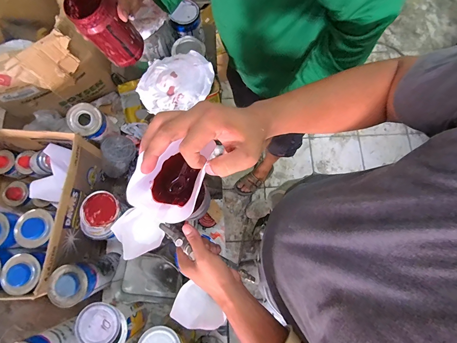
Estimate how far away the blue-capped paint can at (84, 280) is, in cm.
59.8
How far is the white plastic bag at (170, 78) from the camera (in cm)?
55.8
